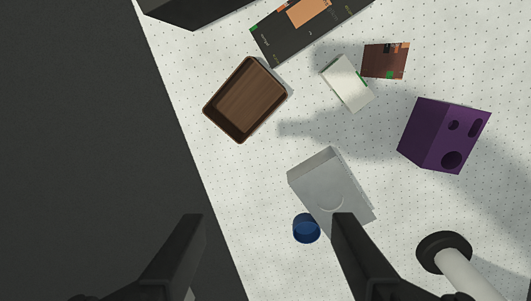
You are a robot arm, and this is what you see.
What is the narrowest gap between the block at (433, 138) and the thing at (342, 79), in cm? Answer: around 7.2 cm
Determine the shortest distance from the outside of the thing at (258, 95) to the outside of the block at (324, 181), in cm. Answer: around 9.4 cm
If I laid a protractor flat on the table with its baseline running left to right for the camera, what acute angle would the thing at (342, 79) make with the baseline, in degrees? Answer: around 48°
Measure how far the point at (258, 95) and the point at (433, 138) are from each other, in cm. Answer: around 23.9 cm
